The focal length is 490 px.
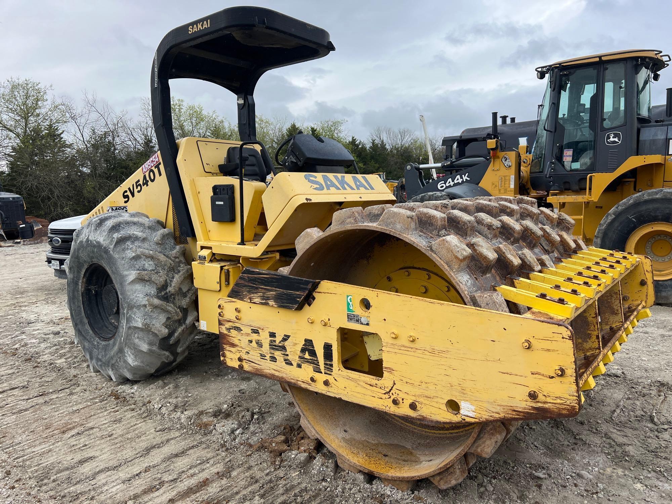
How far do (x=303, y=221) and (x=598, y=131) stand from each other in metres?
5.55

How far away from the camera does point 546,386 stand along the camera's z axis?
1.69m

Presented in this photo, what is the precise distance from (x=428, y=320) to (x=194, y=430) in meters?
1.86

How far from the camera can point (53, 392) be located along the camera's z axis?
12.1 feet

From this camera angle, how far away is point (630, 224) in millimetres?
6102

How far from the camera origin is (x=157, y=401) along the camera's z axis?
343cm

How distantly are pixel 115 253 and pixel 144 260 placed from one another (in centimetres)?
23

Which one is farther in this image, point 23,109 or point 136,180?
point 23,109

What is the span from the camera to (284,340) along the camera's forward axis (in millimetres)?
2428

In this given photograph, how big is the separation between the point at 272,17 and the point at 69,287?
2721 millimetres

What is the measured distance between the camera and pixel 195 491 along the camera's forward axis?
243 cm

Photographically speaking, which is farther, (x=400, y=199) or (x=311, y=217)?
(x=400, y=199)

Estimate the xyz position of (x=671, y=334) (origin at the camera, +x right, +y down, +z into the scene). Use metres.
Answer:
(3.25, 0.80, 4.77)

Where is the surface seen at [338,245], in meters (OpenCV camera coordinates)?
(0.01, -0.04, 2.64)

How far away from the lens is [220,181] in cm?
344

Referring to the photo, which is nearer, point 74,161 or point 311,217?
point 311,217

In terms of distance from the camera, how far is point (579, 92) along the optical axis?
23.1ft

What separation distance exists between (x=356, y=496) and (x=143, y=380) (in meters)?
2.14

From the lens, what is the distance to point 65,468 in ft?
8.79

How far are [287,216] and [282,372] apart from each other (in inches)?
38.2

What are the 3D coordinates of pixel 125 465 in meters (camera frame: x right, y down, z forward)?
(-1.15, 1.17, 2.69)

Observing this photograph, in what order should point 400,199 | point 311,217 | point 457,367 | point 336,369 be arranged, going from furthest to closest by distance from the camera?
1. point 400,199
2. point 311,217
3. point 336,369
4. point 457,367

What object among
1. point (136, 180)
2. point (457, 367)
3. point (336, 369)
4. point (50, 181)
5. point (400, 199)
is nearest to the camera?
point (457, 367)
